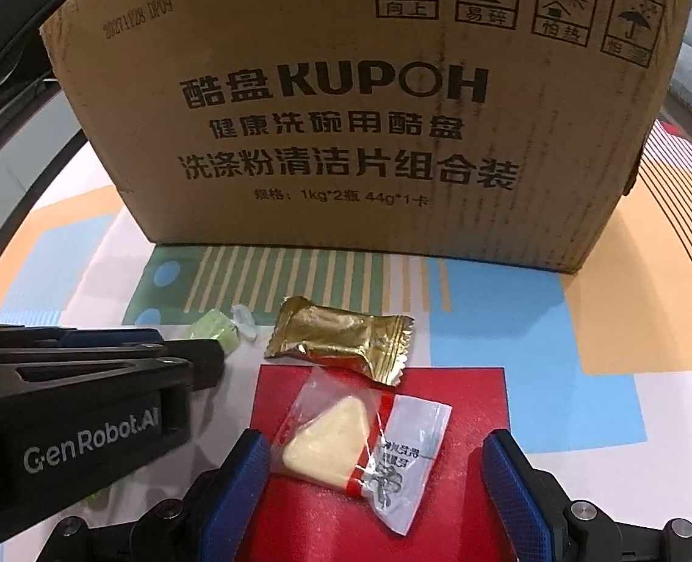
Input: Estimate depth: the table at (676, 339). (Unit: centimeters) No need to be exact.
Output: 13 centimeters
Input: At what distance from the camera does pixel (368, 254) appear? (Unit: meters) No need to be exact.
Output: 0.18 meters
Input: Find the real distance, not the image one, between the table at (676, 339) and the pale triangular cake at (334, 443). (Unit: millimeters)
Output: 167 millimeters
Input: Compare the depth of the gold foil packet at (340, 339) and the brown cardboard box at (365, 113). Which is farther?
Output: the gold foil packet
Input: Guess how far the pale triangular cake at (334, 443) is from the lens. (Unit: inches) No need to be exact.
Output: 5 inches
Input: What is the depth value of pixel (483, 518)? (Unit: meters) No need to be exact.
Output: 0.10 meters
